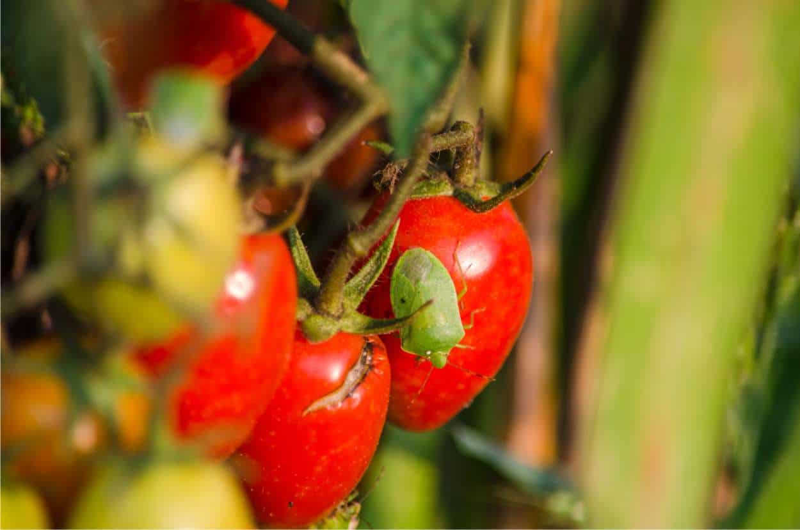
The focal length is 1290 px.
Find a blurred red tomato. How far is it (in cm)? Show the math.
Location: (303, 121)
Edges: (248, 84), (373, 169)
Size in pixels = sqrt((373 - 248)^2 + (169 - 84)^2) = 151 px
True size ≈ 2.3 cm
Distance from the camera = focal length * true size / size in pixels = 1290 * 2.3 / 151 = 19.6 cm
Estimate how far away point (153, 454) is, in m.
0.111
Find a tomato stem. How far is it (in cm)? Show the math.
Location: (368, 235)
Edges: (319, 309), (429, 136)
Size in pixels = sqrt((429 - 319)^2 + (309 - 136)^2) = 205 px
True size ≈ 2.3 cm
Distance from the camera = focal length * true size / size in pixels = 1290 * 2.3 / 205 = 14.5 cm
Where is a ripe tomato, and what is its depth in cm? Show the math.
Location: (482, 303)
Edges: (431, 428), (475, 214)
Size in pixels = sqrt((475 - 431)^2 + (428 - 214)^2) = 218 px
True size ≈ 2.9 cm
Distance from the camera = focal length * true size / size in pixels = 1290 * 2.9 / 218 = 17.2 cm
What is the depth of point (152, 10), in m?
0.145
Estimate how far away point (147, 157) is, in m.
0.109
